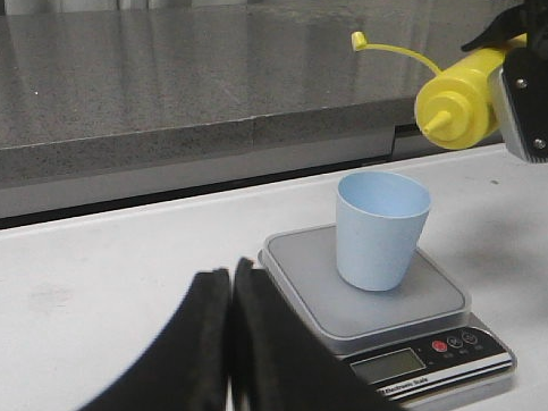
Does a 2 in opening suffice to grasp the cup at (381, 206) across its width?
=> no
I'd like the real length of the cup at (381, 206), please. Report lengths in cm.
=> 10.1 cm
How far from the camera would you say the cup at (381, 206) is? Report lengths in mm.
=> 489 mm
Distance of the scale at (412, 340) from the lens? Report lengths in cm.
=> 44.8 cm
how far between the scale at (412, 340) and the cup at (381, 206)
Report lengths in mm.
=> 114 mm
